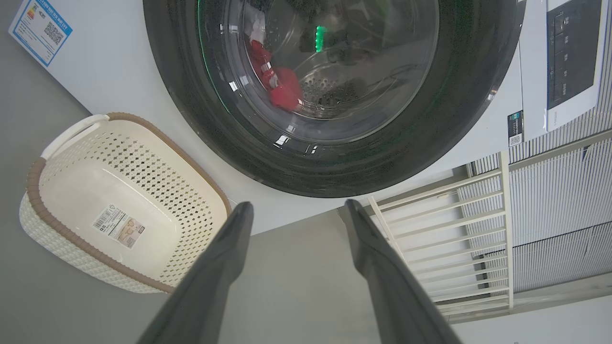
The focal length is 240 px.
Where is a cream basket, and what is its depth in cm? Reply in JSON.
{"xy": [113, 177], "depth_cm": 45.2}
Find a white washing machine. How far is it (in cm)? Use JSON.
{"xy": [417, 87], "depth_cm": 37.2}
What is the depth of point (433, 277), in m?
1.990
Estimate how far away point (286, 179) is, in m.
0.456
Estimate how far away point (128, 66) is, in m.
0.366
